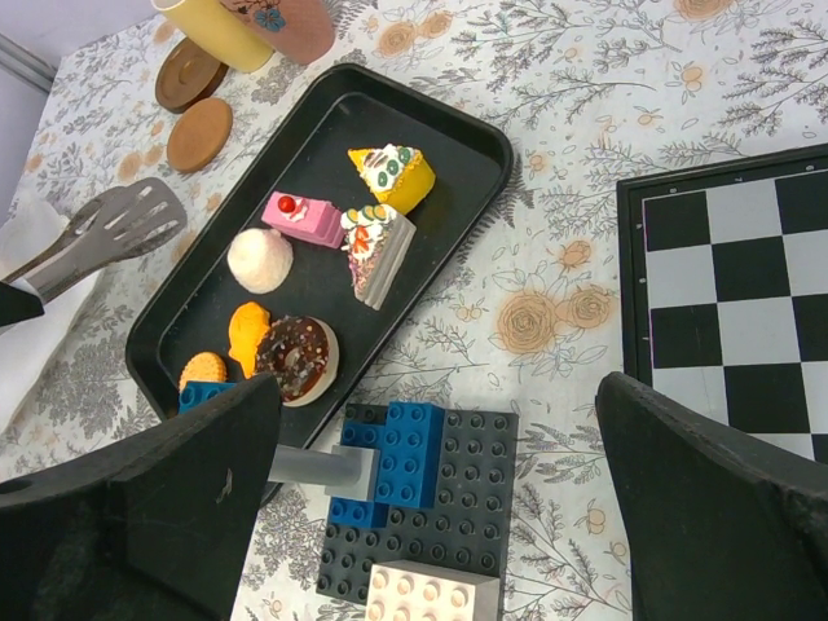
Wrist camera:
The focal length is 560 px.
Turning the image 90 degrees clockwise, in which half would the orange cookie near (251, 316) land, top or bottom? top
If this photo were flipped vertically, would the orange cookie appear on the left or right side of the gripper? left
